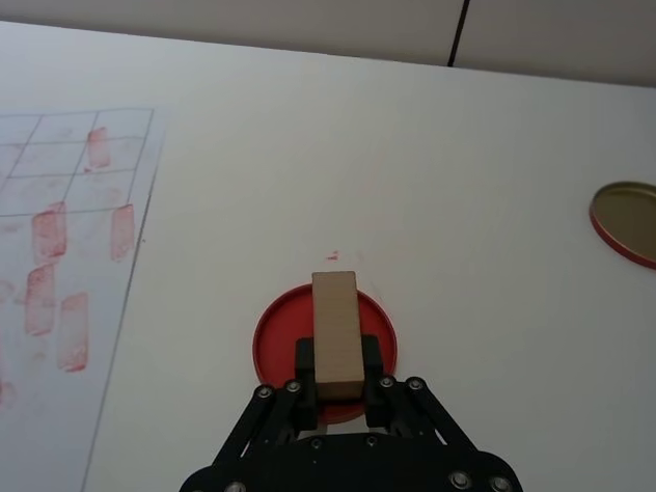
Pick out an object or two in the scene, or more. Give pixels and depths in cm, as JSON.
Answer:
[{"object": "stamp", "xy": [335, 329], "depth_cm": 16.3}]

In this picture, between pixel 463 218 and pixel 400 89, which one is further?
pixel 400 89

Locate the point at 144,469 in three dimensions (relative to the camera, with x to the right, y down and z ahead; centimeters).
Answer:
(-7.5, 9.2, 16.6)

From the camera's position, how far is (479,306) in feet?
0.697

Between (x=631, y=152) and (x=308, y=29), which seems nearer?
(x=631, y=152)

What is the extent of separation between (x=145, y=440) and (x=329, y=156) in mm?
189

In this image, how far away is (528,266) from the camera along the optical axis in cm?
22.7

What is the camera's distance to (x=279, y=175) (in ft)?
0.852

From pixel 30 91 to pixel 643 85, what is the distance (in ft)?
1.554

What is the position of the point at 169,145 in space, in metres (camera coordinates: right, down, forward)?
(-0.106, -0.067, 0.272)

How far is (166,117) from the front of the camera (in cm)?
28.7

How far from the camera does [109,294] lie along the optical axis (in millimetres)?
212

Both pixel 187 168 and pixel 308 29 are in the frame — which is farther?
pixel 308 29

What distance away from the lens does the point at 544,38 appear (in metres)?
0.309

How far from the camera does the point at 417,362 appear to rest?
0.194 m

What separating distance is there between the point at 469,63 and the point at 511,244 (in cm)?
17.8

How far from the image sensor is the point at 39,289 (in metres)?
0.212

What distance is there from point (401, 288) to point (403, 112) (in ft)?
0.466
